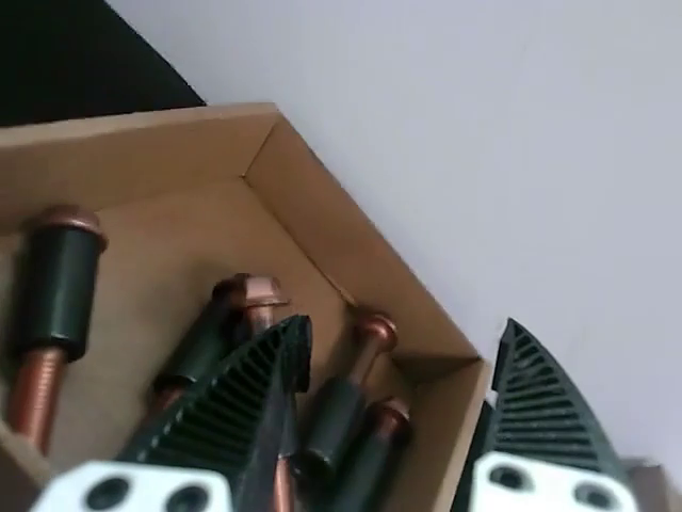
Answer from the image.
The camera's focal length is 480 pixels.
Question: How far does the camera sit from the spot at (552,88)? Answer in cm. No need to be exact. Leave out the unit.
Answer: 21

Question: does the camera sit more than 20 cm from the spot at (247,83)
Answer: Yes.

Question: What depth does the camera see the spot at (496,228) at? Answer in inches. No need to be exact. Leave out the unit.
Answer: 10

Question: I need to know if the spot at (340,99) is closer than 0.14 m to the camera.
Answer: No.

